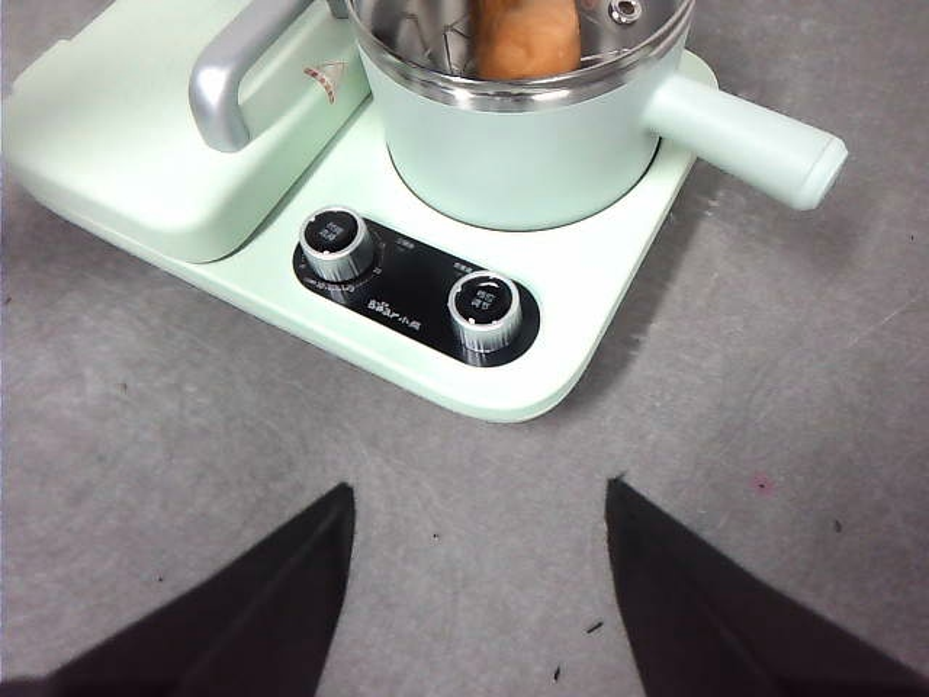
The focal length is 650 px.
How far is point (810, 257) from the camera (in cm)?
38.3
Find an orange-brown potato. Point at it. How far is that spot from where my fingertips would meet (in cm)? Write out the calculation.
Where the fingertips would meet: pixel (481, 503), depth ~ 12.3 cm
Orange-brown potato: pixel (524, 37), depth ~ 29.2 cm
Forward = object depth - fingertip depth = 29.2 - 12.3 = 16.9 cm
Right of the fingertips ~ 2.0 cm
Down from the fingertips ~ -16.7 cm
Straight-line distance = sqrt(forward**2 + right**2 + down**2) = sqrt(16.9**2 + 2.0**2 + (-16.7)**2) = 23.8 cm
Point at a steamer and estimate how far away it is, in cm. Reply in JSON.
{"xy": [524, 144], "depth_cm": 28.1}
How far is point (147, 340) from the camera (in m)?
0.393
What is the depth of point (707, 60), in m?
0.465
